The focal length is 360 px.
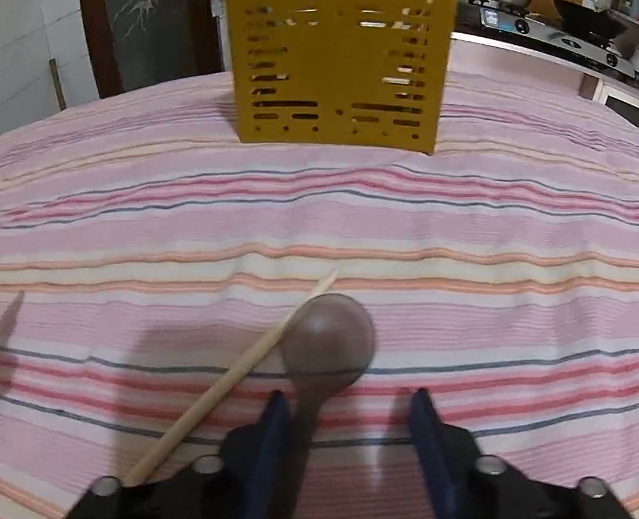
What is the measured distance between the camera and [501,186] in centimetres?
21.8

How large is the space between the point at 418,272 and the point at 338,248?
0.04 m

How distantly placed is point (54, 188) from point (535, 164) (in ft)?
1.33

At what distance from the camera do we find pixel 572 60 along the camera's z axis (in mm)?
831

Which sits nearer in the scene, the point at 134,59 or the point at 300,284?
the point at 300,284

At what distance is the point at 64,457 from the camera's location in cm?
10.4

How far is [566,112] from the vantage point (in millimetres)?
344

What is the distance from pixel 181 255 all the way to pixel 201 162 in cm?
9.8

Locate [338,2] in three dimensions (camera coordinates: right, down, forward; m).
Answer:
(0.008, -0.169, 0.189)

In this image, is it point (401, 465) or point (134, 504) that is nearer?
point (134, 504)

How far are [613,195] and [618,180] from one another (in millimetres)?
44

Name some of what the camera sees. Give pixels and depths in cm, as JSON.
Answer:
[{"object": "metal spoon", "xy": [325, 343], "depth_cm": 13.0}, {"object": "single wooden chopstick", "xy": [229, 381], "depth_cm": 13.0}]

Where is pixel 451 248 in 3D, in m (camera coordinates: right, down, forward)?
(0.068, -0.007, 0.178)

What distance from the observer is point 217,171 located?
237 mm

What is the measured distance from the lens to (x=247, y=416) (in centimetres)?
12.0

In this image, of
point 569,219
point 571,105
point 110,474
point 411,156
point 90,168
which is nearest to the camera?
point 110,474

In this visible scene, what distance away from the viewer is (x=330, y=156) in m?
0.24

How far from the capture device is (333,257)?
0.573 feet
